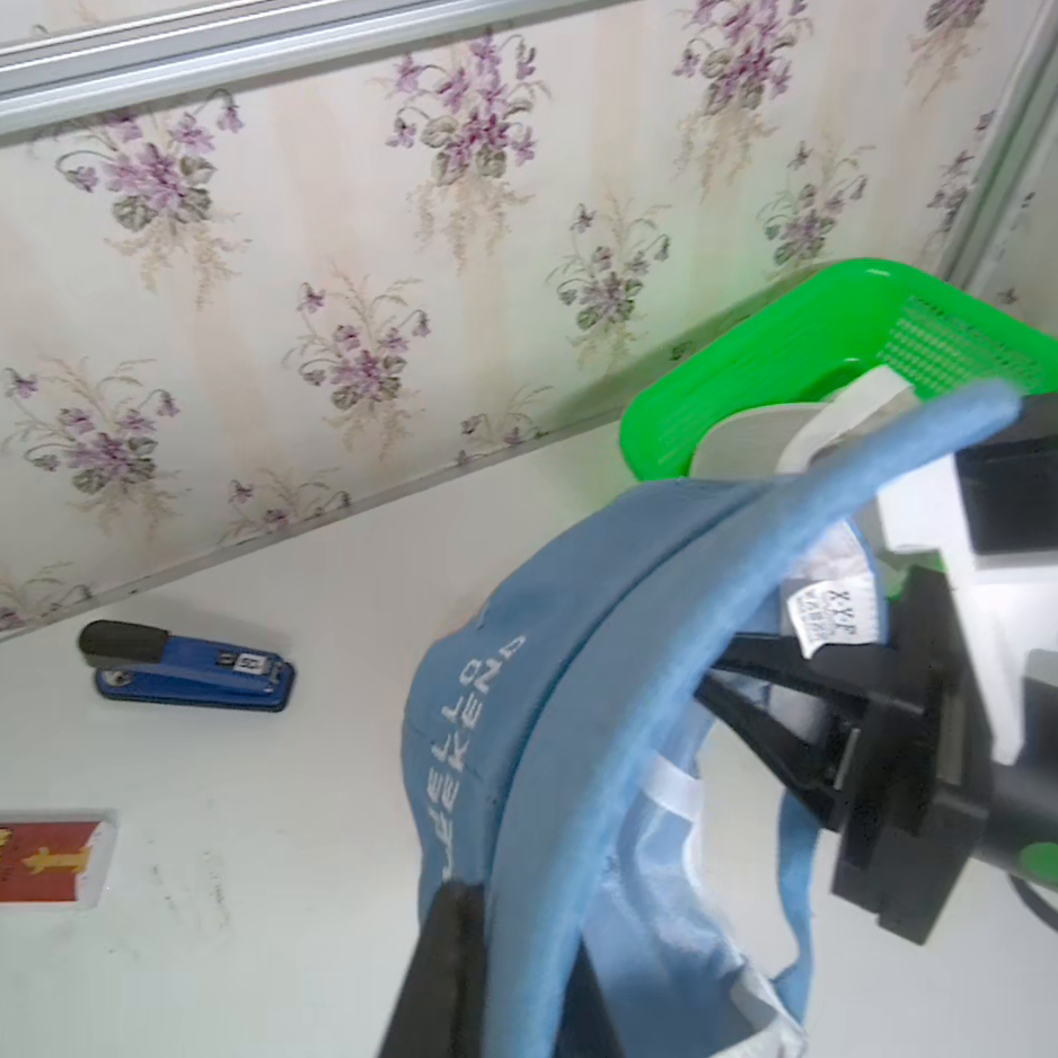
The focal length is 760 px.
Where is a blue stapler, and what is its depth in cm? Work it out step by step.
Position in the image: (155, 666)
Edge pixels: (84, 656), (293, 680)
Apparent span = sqrt((293 - 84)**2 + (680 - 656)**2) = 210 px
True span ~ 15.0 cm
Distance from the camera = focal length * true span / apparent span = 760 * 15.0 / 210 = 54.3 cm
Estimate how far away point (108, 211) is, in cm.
49.1
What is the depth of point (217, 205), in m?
0.517
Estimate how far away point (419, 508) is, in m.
0.699
